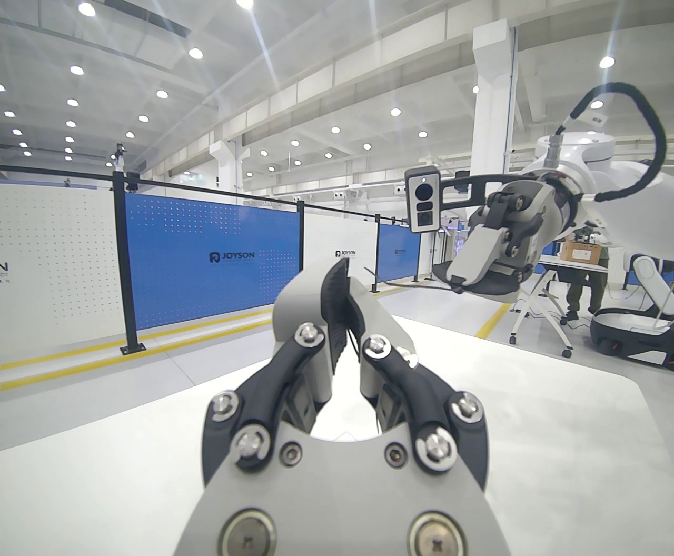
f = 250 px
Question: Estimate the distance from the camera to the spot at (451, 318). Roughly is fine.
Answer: Approximately 252 cm.

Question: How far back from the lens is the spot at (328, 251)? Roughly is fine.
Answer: Approximately 284 cm.

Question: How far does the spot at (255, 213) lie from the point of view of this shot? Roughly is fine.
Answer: Approximately 214 cm.

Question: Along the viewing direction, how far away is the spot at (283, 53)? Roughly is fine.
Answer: Approximately 340 cm.

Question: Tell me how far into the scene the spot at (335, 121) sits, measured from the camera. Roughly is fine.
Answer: Approximately 486 cm.

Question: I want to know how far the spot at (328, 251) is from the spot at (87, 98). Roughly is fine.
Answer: Approximately 496 cm.

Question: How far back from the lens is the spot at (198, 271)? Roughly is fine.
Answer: Approximately 187 cm.

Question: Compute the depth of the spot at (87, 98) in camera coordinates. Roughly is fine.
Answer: Approximately 376 cm.

